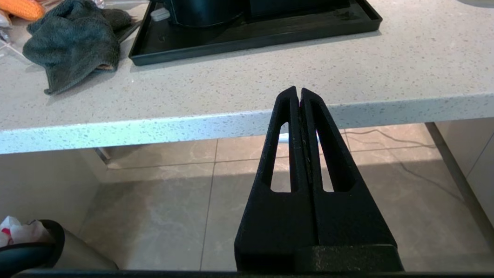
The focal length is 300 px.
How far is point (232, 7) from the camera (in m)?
0.477
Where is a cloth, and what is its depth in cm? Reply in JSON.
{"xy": [75, 37], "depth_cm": 44.4}
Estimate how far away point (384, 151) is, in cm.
129.9
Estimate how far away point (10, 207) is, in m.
0.935
